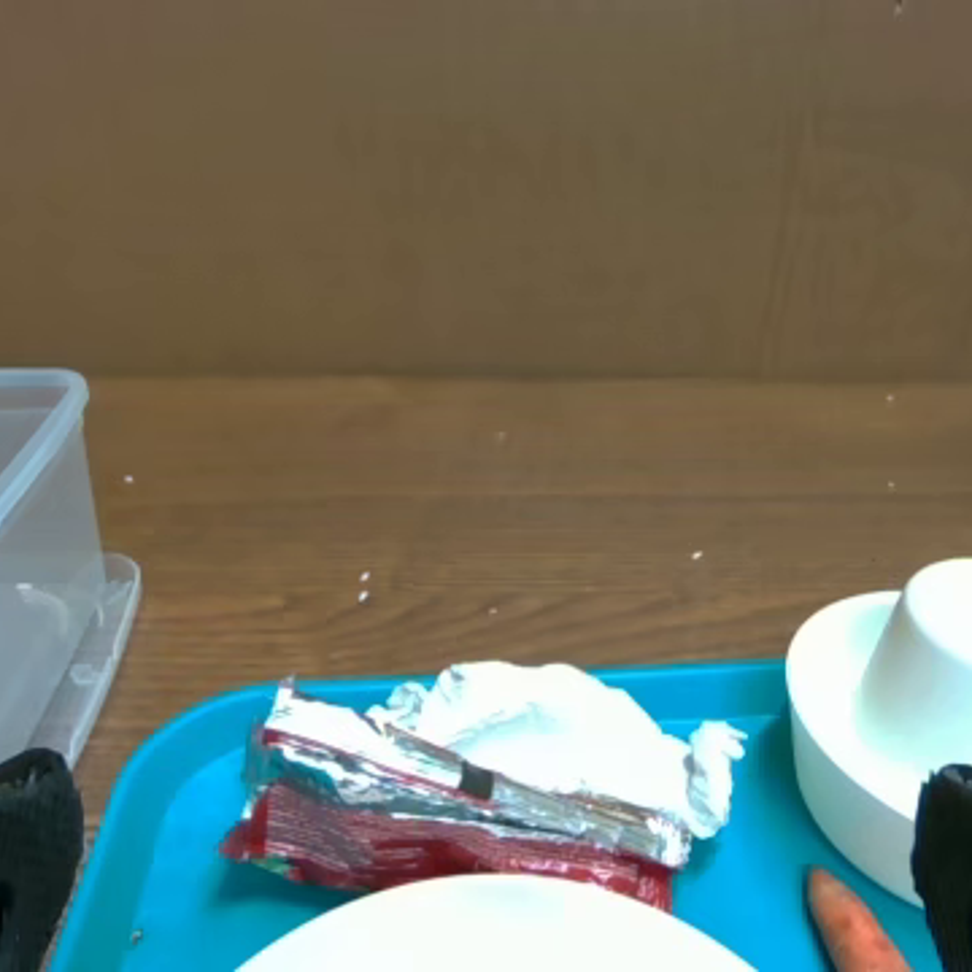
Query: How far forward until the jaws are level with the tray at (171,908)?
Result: 11.0 centimetres.
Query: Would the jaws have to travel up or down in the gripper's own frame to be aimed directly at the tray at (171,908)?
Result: Down.
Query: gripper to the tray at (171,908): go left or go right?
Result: Left.
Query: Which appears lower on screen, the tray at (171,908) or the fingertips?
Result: The tray at (171,908).
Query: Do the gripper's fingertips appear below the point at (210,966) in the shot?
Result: No.
